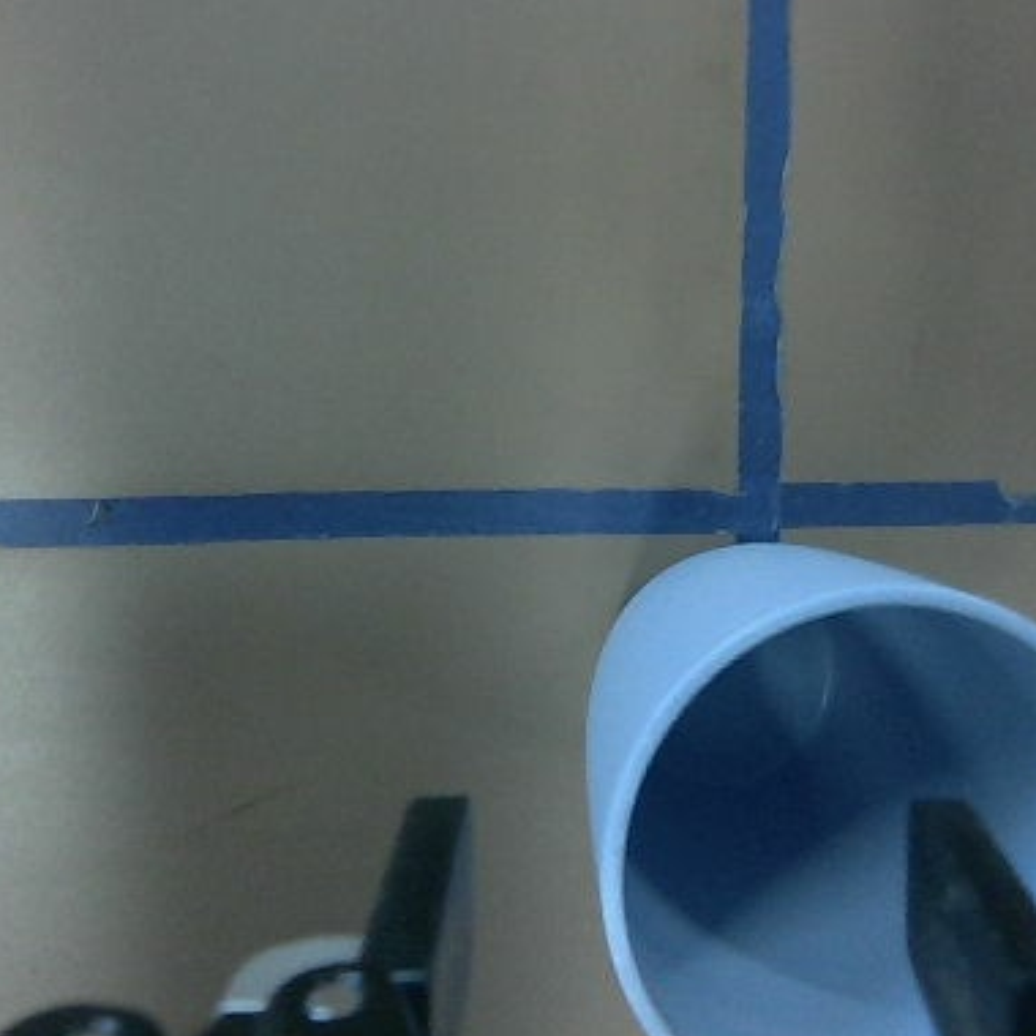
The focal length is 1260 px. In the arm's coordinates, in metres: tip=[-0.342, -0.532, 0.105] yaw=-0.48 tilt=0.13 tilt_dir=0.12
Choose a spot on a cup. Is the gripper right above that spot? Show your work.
Cup: at (789, 691)
Where the gripper would land: (594, 661)
Gap right in the image ≈ 0.042 m
Gap up in the image ≈ -0.009 m
Image right, in the arm's axes = (cos(yaw), sin(yaw)) = (cos(-0.48), sin(-0.48)) = (0.887, -0.462)
Image up, in the arm's axes = (-sin(yaw), cos(yaw)) = (0.462, 0.887)
Move = gap right × image right + gap up × image up = 0.042 × (0.887, -0.462) + (-0.009) × (0.462, 0.887) = (0.033, -0.027) m
Target = tip + move = (-0.342, -0.532) + (0.033, -0.027) = (-0.309, -0.559) m
Length of the move = √(0.033² + (-0.027)²) = 0.043 m
Lined up (within 0.02 m)? 0.043 ≥ 0.02, so no
